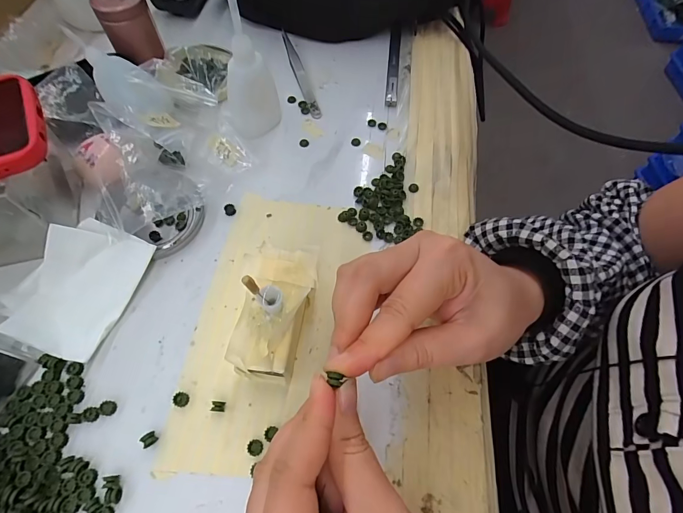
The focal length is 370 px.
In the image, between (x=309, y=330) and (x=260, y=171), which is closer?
(x=309, y=330)

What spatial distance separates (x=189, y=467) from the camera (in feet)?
0.717

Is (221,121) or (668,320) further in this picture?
(221,121)

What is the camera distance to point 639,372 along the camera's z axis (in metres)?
0.211

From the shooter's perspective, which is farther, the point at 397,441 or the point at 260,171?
the point at 260,171

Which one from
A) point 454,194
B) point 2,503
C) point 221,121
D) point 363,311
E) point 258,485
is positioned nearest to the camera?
point 258,485

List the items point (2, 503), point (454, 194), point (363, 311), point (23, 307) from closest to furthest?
point (363, 311), point (2, 503), point (23, 307), point (454, 194)

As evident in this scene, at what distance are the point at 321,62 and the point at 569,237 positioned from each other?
0.950 feet

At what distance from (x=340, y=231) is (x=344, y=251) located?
0.057 feet

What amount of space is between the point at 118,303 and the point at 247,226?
0.105 m

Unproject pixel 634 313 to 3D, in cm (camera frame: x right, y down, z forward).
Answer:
(18.3, 3.5, 23.3)

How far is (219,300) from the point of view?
0.876 ft

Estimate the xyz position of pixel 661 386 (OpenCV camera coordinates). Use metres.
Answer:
(0.168, 0.068, 0.195)

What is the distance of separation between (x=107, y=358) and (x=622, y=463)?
314mm

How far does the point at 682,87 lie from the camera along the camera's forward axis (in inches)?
56.80

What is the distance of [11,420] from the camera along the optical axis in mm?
224

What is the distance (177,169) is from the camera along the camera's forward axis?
311mm

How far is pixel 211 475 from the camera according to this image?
217 mm

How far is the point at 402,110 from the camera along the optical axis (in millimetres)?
355

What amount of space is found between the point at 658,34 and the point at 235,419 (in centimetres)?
243.2

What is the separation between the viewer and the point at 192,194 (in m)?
0.303

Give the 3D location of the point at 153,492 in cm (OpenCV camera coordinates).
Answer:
(-10.8, 13.5, 21.3)

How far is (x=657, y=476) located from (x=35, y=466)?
13.03 inches
